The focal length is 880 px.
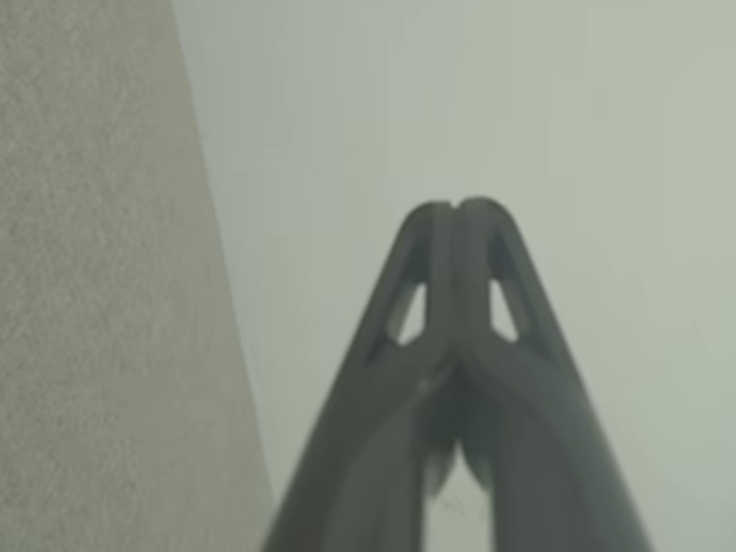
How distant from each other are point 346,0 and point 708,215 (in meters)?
0.334

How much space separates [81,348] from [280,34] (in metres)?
0.361

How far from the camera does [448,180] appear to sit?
68.1cm

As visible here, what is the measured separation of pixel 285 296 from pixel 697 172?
0.362 m

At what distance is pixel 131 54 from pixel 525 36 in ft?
1.097

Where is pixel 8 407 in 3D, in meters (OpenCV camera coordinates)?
(-0.102, 0.036, 0.271)

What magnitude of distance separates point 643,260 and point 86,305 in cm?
51.7

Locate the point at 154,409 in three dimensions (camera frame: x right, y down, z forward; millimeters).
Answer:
(-85, 52, 377)

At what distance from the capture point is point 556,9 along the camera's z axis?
0.582 metres

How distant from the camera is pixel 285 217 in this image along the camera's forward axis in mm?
726

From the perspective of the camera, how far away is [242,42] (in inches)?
24.54

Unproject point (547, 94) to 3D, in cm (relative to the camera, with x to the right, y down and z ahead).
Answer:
(13.0, -13.4, 62.7)

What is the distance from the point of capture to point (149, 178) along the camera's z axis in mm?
364

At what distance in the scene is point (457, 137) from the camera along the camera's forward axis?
0.658 metres

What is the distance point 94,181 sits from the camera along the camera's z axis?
315 millimetres

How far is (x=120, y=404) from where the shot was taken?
0.346m

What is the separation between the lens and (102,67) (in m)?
0.321
